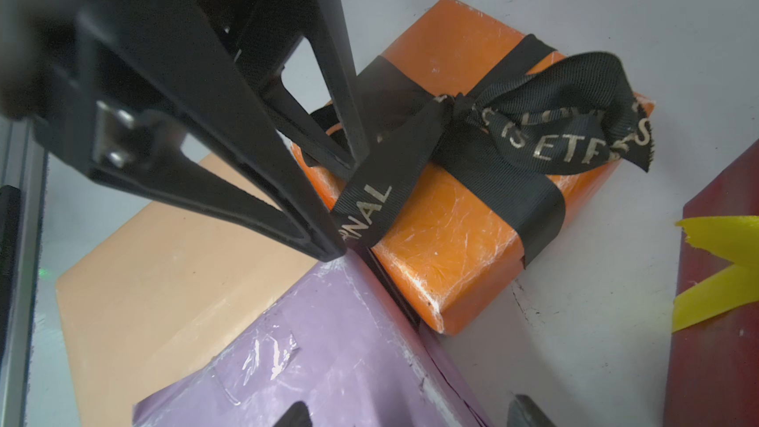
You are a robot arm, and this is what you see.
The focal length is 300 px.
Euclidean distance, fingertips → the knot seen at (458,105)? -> 13.6 cm
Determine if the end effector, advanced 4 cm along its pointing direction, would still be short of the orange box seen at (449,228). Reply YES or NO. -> YES
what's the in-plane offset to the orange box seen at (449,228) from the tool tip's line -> Right 3.2 cm, up 2.9 cm
